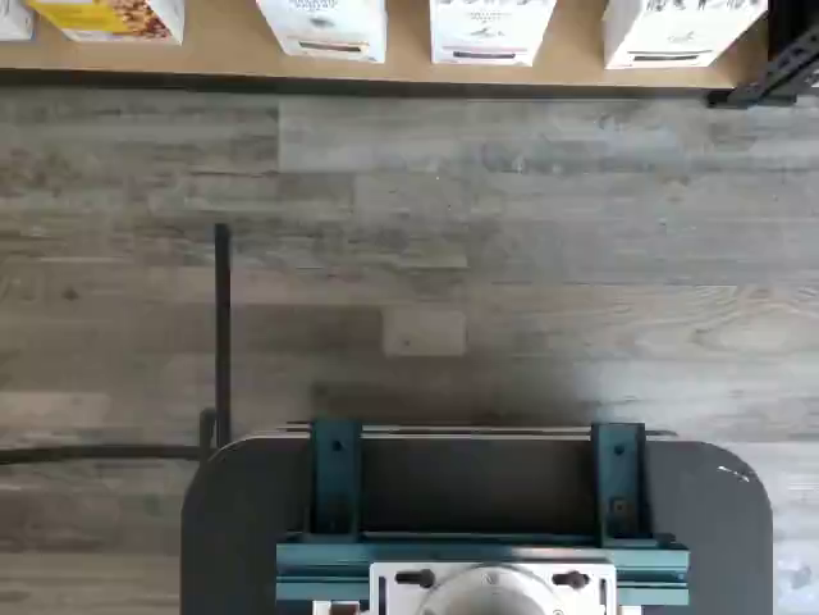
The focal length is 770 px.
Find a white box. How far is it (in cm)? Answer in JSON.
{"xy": [646, 32], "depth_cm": 81.7}
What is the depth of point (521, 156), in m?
1.00
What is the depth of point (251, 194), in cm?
99.4
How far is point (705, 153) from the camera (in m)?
1.00
